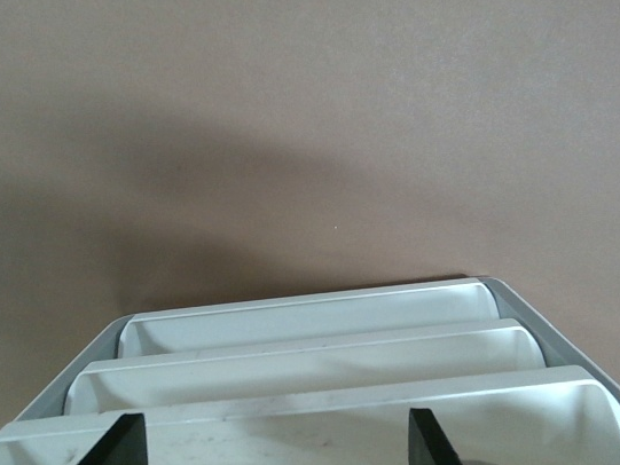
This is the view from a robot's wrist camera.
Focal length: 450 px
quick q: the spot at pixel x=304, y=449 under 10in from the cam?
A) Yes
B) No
A

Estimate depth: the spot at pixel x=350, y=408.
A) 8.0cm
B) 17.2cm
B

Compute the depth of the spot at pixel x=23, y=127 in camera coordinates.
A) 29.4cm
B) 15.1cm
A

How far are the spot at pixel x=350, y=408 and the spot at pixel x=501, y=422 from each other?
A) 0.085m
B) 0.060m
B

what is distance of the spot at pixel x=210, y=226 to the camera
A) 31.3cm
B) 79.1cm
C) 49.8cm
A

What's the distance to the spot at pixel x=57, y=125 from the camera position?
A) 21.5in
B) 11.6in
B

